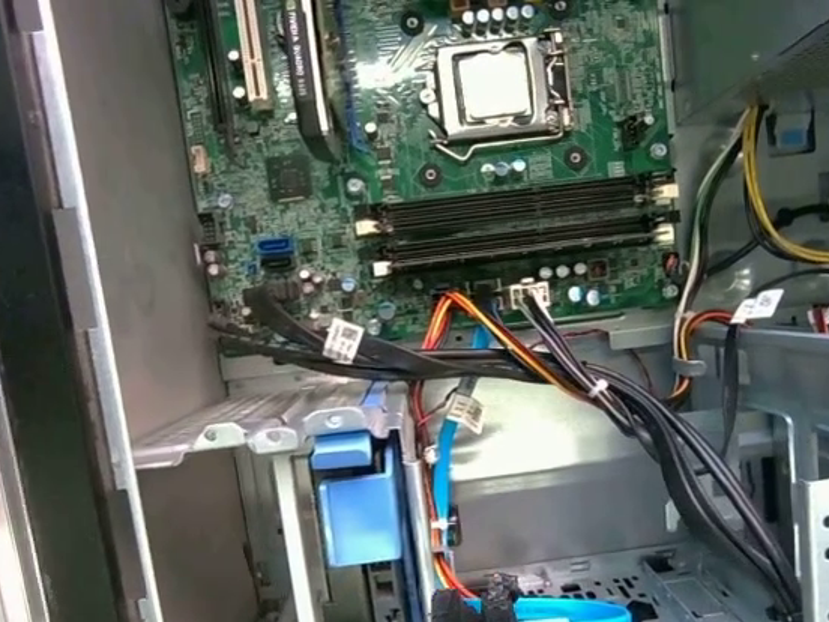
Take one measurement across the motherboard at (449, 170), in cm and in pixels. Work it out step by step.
Real size ≈ 24.3 cm
Endpoints: (191, 170), (672, 170)
Size in pixels = 672 - 191 = 481 px
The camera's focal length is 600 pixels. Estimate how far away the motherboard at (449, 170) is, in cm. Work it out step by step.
Distance from the camera = focal length * real size / size in pixels = 600 * 24.3 / 481 = 30.3 cm
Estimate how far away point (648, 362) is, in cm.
32.7
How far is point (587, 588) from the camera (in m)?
0.327
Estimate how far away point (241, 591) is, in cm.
29.9
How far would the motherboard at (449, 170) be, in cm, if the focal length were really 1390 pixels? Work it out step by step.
Distance from the camera = focal length * real size / size in pixels = 1390 * 24.3 / 481 = 70.2 cm
